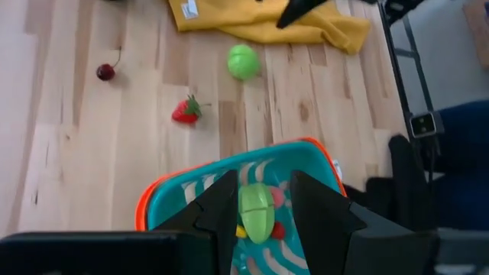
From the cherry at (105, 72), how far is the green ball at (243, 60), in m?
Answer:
About 0.187 metres.
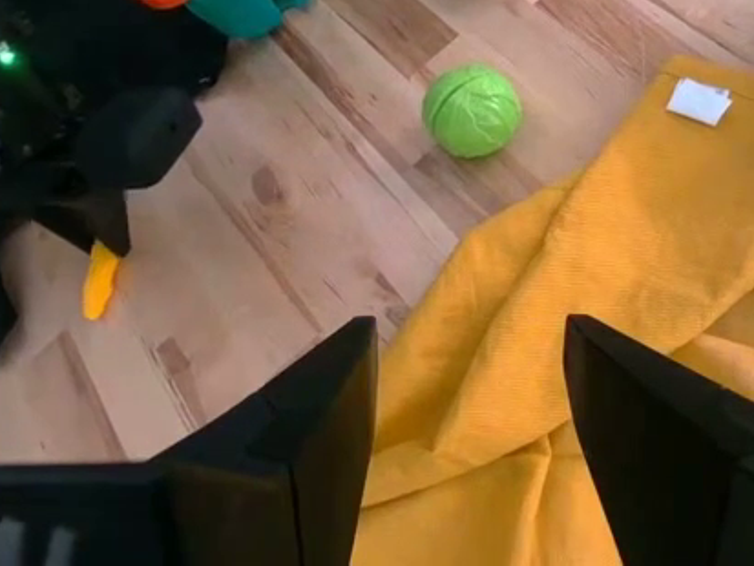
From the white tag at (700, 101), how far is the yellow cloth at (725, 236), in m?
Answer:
About 0.073 metres.
